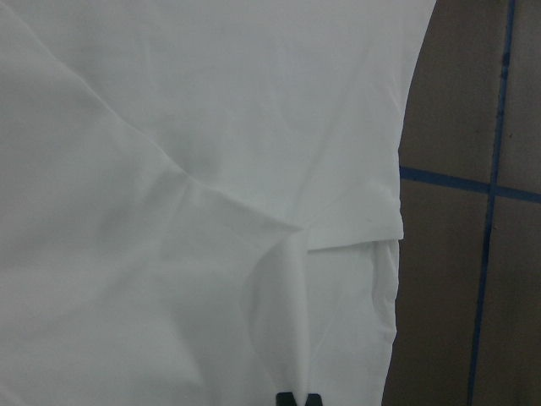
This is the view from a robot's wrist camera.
the shirt located at (x=170, y=169) distance from viewpoint (centimeters): 22.5
range delta point (x=475, y=288) minus point (x=55, y=248) (centimeters): 18.3
lens-to-point (x=405, y=276) distance (centimeters): 33.2
more distant of point (x=252, y=163) / point (x=447, y=359): point (x=447, y=359)
sensor-to-point (x=294, y=152) distance (centimeters): 26.5
depth of point (x=37, y=123) (centimeters): 19.2
point-to-point distance the shirt located at (x=170, y=169)–point (x=252, y=163) (centimeters): 5.2
